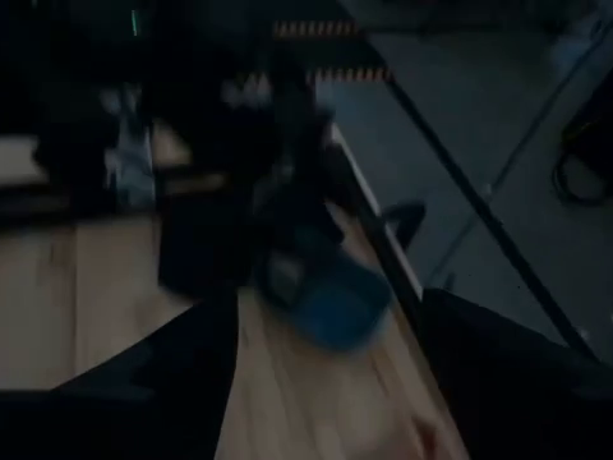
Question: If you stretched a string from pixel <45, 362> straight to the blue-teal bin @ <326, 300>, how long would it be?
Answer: 0.33 m

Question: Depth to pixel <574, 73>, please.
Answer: 2.71 m

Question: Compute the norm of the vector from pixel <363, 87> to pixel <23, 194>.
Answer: 1.96 m

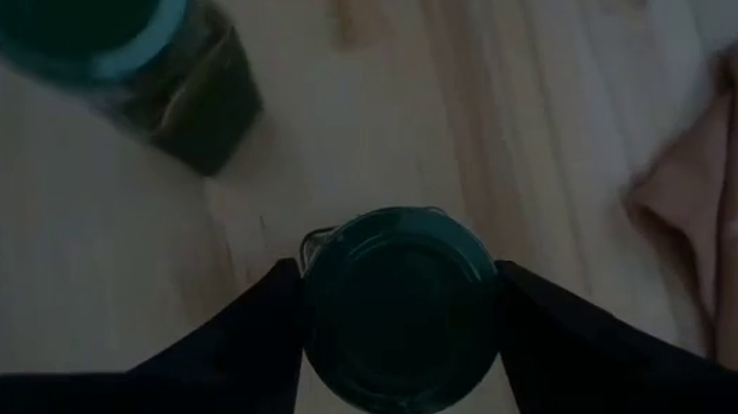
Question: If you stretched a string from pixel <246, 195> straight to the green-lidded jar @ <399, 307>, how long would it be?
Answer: 0.13 m

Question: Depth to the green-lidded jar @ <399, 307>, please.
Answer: 0.09 m

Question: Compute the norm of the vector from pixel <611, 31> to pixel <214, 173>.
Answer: 0.21 m

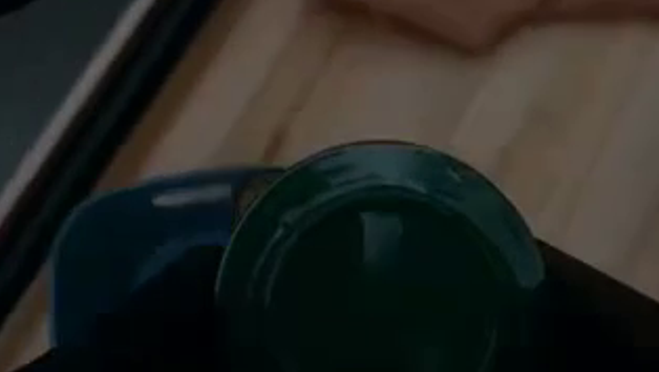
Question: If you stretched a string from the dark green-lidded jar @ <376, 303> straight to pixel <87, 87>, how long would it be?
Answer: 0.28 m

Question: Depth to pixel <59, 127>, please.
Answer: 0.32 m

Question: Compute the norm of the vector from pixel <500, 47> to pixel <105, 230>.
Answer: 0.19 m

